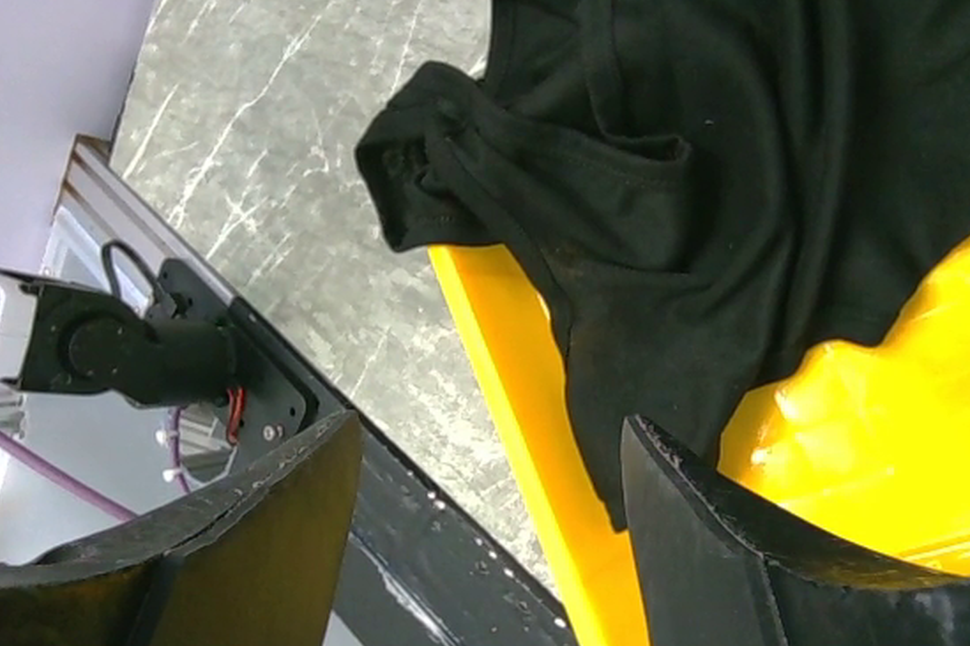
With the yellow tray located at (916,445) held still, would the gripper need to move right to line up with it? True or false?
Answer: true
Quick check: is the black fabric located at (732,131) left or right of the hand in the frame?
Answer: right
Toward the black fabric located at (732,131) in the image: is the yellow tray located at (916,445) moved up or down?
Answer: up
